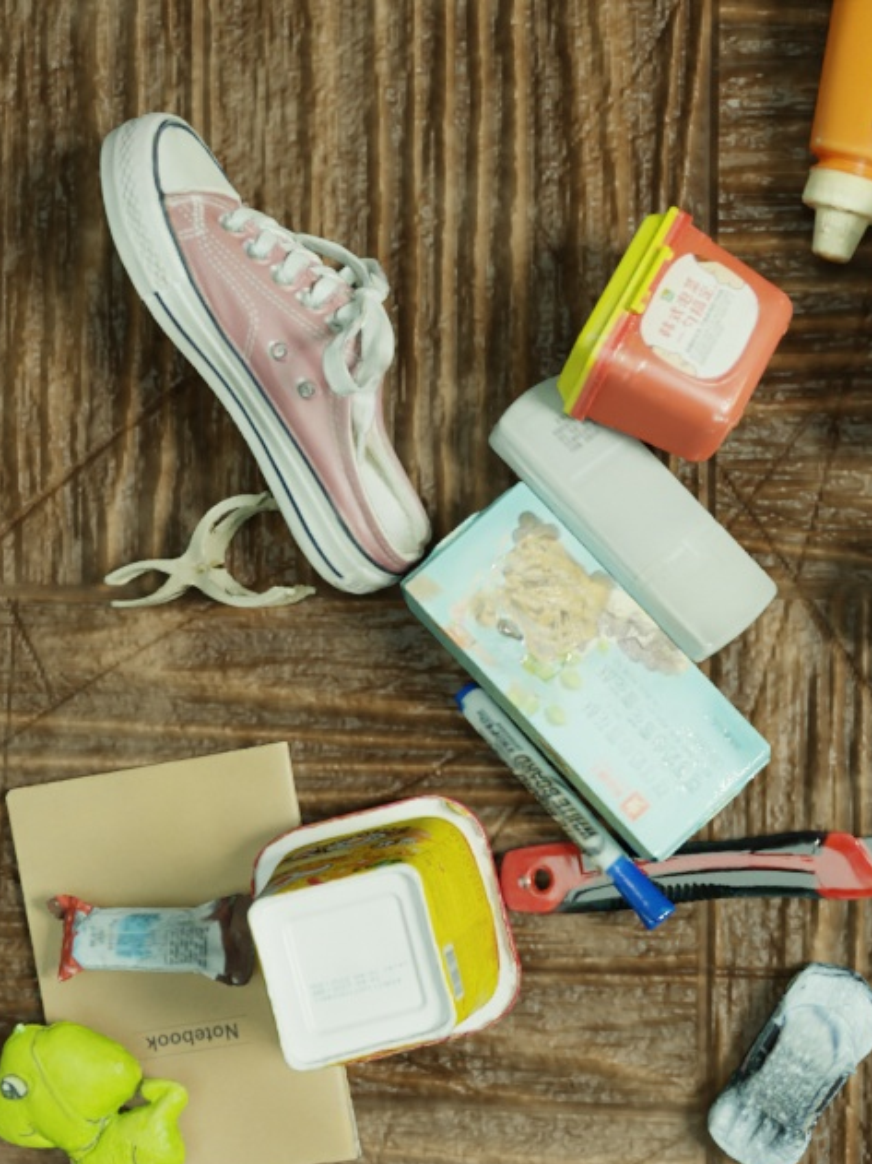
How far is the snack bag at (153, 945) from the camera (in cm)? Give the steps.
Edge pixels: (61, 941), (251, 939)
True size ≈ 9.2 cm
Size in the image = √((251 - 61)² + (941 - 939)²) = 190 px
Focal length ≈ 1690 px
Distance from the camera = focal length · true size / size in the image = 1690 · 9.2 / 190 = 81.8 cm
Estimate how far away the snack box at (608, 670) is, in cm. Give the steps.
Edge pixels: (454, 529), (716, 814)
True size ≈ 17.9 cm
Size in the image = √((716 - 454)² + (814 - 529)²) = 387 px
Distance from the camera = focal length · true size / size in the image = 1690 · 17.9 / 387 = 78.2 cm
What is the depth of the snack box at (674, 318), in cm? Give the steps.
Edge pixels: (685, 212), (577, 420)
True size ≈ 10.6 cm
Size in the image = √((685 - 577)² + (420 - 212)²) = 234 px
Distance from the camera = focal length · true size / size in the image = 1690 · 10.6 / 234 = 76.6 cm
